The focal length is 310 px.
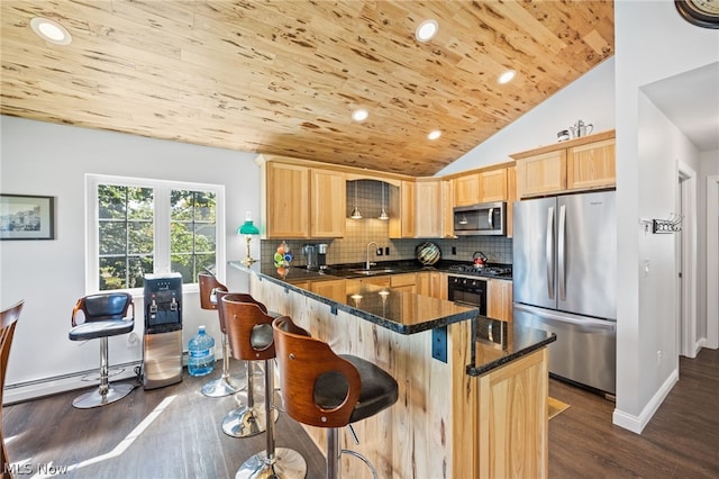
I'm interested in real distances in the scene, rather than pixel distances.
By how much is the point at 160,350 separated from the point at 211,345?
0.53 m

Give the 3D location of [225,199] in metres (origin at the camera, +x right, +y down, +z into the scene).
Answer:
(-1.58, -0.47, 3.64)

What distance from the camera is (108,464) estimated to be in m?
1.96

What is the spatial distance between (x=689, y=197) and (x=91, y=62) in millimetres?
5954

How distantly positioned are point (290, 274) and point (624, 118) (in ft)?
9.33

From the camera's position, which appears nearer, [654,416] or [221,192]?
[654,416]

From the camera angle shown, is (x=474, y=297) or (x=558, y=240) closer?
(x=558, y=240)

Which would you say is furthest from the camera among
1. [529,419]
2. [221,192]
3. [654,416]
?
[221,192]

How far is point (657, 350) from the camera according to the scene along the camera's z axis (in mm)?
2602

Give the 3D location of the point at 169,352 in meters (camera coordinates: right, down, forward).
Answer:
(-1.87, 1.11, 3.04)

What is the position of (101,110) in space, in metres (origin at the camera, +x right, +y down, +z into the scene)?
(-2.28, -1.14, 2.73)

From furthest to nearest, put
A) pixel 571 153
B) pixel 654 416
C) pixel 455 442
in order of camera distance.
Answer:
pixel 571 153, pixel 654 416, pixel 455 442

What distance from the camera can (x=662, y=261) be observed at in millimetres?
2674

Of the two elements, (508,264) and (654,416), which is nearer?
(654,416)

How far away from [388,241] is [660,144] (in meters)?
3.25

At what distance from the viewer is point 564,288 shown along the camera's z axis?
2926mm

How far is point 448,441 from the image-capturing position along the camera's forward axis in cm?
112

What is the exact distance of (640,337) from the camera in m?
2.29

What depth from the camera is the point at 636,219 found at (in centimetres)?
225

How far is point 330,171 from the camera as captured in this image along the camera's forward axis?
3996 millimetres

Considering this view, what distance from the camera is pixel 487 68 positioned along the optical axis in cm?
314

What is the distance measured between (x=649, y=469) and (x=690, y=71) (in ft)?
8.41

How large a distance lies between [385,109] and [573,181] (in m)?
2.03
